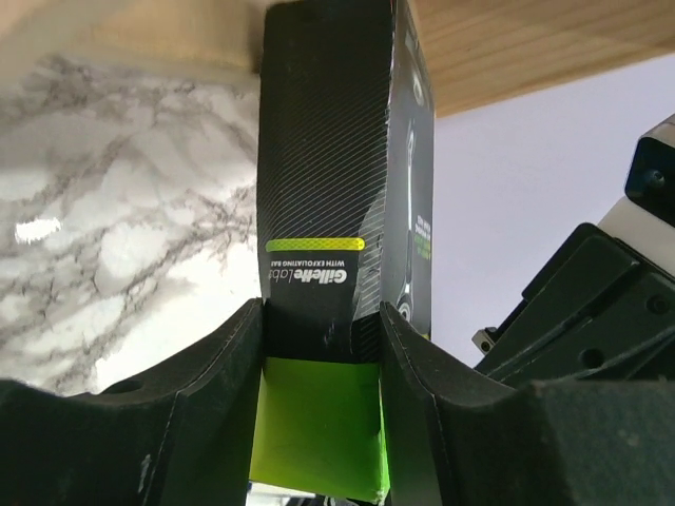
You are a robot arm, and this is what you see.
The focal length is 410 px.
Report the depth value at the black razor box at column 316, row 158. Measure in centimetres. 13.8 centimetres
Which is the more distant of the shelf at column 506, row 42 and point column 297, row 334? the shelf at column 506, row 42
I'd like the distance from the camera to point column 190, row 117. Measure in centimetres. 41.7 centimetres
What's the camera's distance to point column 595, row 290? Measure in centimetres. 17.9 centimetres
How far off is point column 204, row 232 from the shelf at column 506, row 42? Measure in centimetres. 34.3 centimetres
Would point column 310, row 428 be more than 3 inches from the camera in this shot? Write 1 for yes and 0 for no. 1
